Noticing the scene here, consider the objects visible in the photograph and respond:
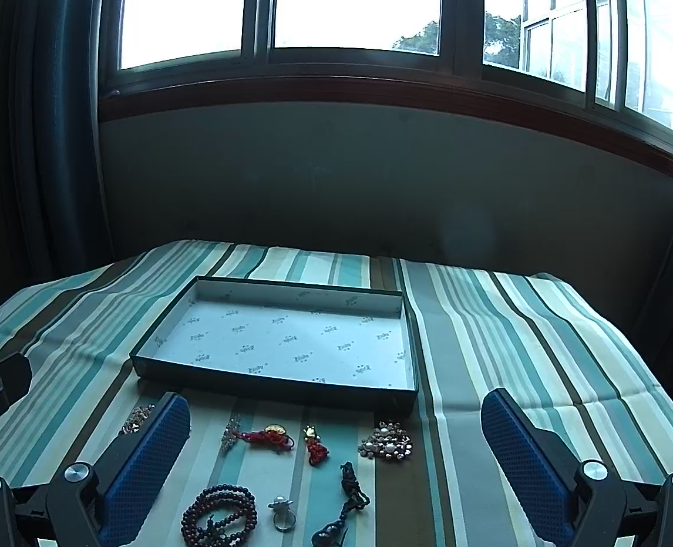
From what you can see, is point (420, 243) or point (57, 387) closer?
point (57, 387)

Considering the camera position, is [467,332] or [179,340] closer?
[179,340]

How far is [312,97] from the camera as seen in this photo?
2.773ft

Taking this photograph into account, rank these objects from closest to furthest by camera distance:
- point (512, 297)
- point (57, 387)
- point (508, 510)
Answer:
point (508, 510) < point (57, 387) < point (512, 297)

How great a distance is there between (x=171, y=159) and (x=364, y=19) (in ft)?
2.324

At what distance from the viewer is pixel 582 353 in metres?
0.456

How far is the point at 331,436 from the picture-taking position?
1.090ft

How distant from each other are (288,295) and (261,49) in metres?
0.772

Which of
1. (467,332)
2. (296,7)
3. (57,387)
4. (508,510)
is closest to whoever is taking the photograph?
(508,510)

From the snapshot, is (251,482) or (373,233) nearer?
(251,482)

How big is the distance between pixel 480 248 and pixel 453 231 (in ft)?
0.322

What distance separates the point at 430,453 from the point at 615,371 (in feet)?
1.155

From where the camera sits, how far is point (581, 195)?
87.4 centimetres

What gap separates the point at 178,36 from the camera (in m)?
0.881

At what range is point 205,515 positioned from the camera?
0.239 m

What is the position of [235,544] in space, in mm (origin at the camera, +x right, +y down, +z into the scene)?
(-80, 211, 215)

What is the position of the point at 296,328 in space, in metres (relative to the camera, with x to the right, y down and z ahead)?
(-0.055, 0.076, 0.496)

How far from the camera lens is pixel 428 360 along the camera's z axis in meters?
0.447

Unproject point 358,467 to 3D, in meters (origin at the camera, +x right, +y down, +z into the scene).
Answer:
(0.021, 0.179, 0.298)

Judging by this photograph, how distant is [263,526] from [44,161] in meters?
1.001

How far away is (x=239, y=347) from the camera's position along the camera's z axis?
451 mm

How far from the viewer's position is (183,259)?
72.8cm

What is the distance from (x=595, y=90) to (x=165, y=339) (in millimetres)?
1314
